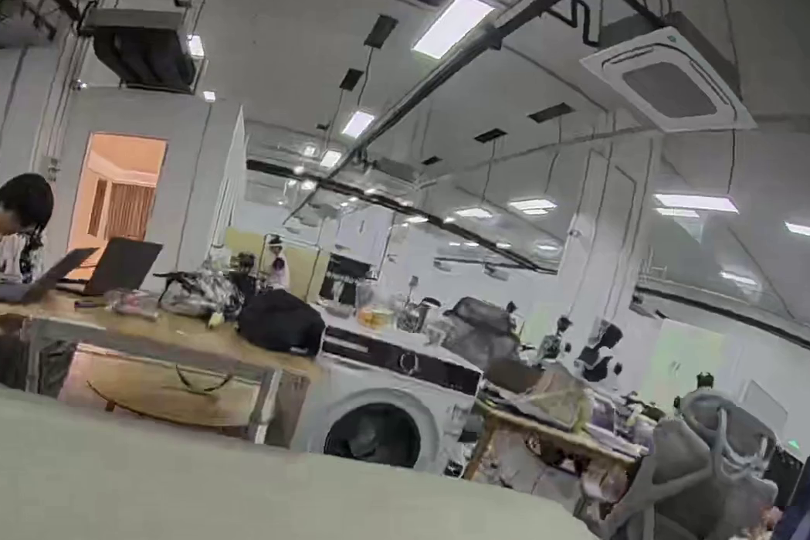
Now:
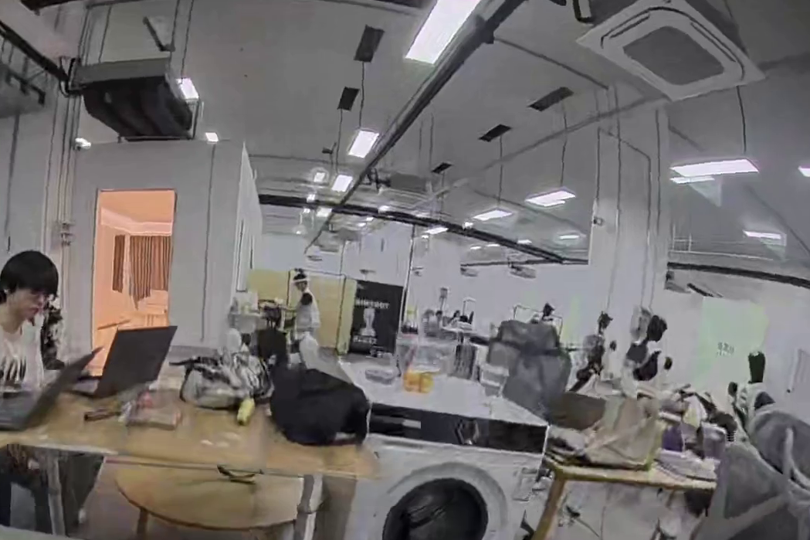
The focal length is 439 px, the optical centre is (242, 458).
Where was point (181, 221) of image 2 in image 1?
[167, 173]
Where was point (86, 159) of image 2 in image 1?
[83, 99]
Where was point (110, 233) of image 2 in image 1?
[94, 177]
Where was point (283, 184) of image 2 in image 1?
[273, 152]
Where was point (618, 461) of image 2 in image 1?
[545, 417]
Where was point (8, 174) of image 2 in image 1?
[6, 104]
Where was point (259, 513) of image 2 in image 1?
[216, 416]
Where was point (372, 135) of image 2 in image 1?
[368, 117]
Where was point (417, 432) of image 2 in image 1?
[364, 356]
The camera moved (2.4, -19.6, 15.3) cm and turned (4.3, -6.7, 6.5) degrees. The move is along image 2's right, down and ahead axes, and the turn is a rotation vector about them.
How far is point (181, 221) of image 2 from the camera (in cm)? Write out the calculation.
Same point in image 1: (167, 173)
Lens distortion: too large to triangulate
Depth by eye ≈ 525.6 cm
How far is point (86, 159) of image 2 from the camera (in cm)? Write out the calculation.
Same point in image 1: (83, 99)
Lens distortion: too large to triangulate
Depth by eye ≈ 484.9 cm
